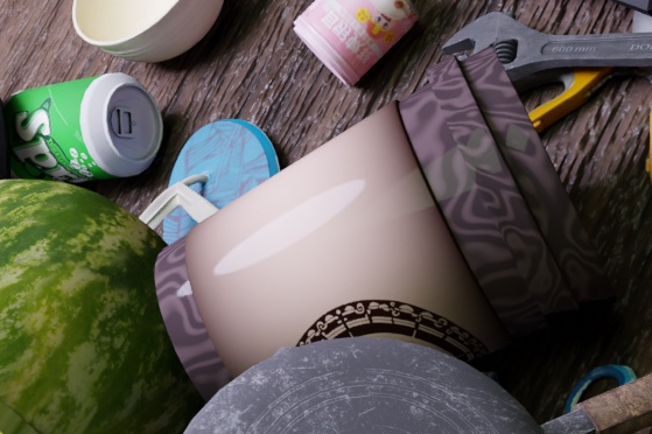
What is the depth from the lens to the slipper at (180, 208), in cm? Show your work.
Opposite edges: (256, 124), (194, 386)
Actual span across the line of sight ≈ 20.3 cm
Span in pixels = √((256 - 194)² + (386 - 124)²) = 269 px
Focal length ≈ 1070 px
Distance = focal length · actual span / span in pixels = 1070 · 20.3 / 269 = 80.7 cm
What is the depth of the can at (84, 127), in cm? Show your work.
Opposite edges: (8, 127), (163, 128)
Actual span across the line of sight ≈ 13.6 cm
Span in pixels = √((163 - 8)² + (128 - 127)²) = 155 px
Distance = focal length · actual span / span in pixels = 1070 · 13.6 / 155 = 93.9 cm
